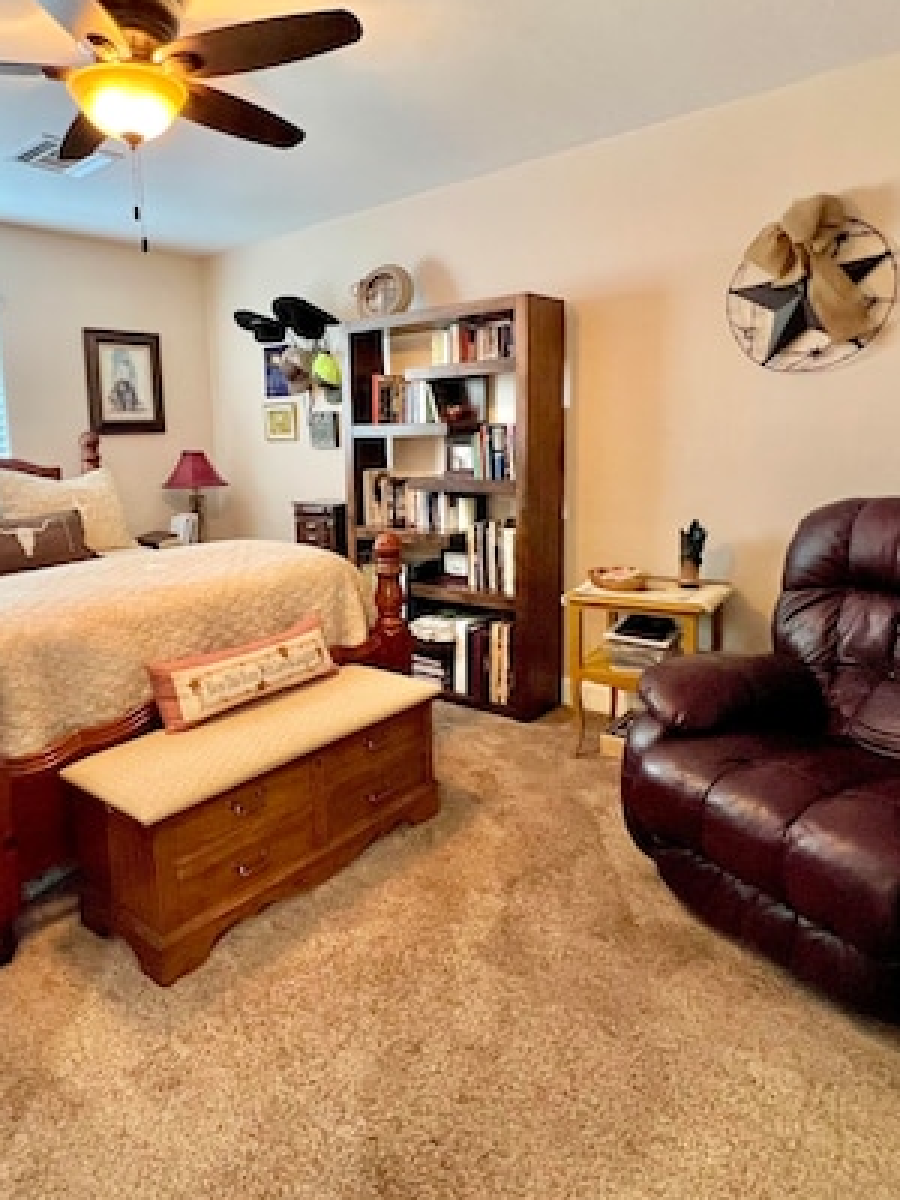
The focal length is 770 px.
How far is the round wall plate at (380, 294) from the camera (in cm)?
381.7
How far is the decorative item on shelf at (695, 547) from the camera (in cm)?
291.8
